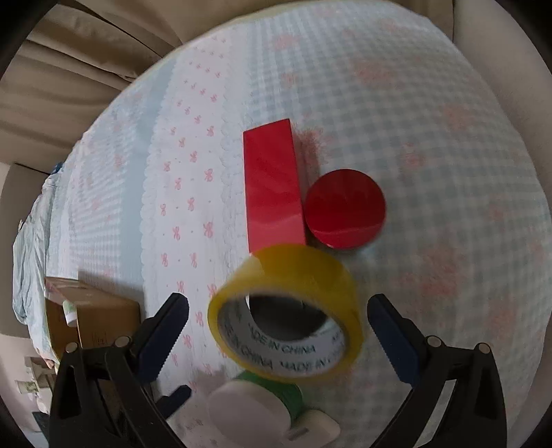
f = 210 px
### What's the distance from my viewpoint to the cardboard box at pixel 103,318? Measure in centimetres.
17.3 cm

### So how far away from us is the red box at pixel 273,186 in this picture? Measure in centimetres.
14.3 cm

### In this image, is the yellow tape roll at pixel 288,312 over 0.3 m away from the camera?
no

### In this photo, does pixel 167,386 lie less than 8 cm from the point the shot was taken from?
no

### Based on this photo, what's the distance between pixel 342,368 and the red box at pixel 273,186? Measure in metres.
0.124 m

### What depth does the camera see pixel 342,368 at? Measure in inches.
3.9 in

